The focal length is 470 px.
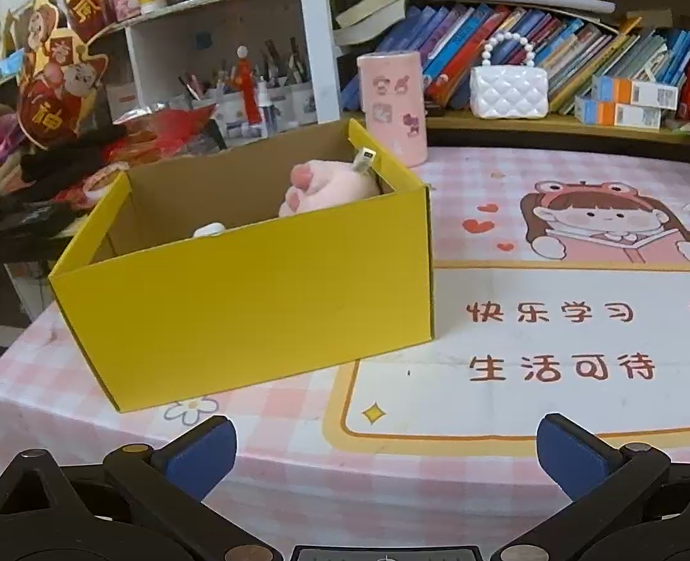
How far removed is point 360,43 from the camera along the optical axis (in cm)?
74.5

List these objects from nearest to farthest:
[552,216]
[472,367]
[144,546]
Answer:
[144,546] → [472,367] → [552,216]

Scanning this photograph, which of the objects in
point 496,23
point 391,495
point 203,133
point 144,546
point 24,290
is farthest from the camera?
point 24,290

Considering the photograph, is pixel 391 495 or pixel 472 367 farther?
pixel 472 367

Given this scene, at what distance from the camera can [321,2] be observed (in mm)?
642

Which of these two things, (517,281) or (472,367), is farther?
(517,281)

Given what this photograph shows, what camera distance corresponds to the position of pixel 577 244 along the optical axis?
1.397 ft

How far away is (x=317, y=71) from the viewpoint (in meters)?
0.704

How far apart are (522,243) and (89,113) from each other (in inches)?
35.47

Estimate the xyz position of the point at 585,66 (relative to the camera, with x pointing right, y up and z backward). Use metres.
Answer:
(0.390, 0.365, -0.655)

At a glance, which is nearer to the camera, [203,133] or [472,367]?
[472,367]

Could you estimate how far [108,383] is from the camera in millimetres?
294

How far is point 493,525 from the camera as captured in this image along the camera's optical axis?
239 mm

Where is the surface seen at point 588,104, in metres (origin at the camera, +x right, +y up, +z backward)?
(0.384, 0.291, -0.650)

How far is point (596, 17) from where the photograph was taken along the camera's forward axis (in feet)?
2.032

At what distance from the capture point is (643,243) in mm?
413

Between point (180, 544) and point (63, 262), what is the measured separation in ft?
0.844

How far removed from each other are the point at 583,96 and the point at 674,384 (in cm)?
58.7

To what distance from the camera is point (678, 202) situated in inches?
19.10

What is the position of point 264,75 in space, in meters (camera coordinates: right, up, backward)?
(-0.176, 0.434, -0.926)

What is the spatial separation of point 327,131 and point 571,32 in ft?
1.662

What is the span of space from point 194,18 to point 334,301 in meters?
0.995

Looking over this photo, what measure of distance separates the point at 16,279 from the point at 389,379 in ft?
4.891
